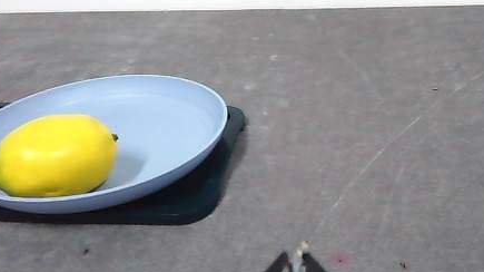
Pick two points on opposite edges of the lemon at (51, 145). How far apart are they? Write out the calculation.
True span ≈ 5.4 cm
Endpoints: (51, 115), (51, 196)
Span in the image = 196 − 115 = 81 px
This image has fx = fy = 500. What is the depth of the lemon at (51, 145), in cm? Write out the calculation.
Depth = focal length × true span / span in the image = 500 × 5.4 / 81 = 33.3 cm
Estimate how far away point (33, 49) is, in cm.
62.6
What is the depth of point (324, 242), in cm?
31.1
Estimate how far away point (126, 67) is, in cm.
56.8
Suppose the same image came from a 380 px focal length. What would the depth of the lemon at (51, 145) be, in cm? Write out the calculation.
Depth = focal length × true span / span in the image = 380 × 5.4 / 81 = 25.3 cm
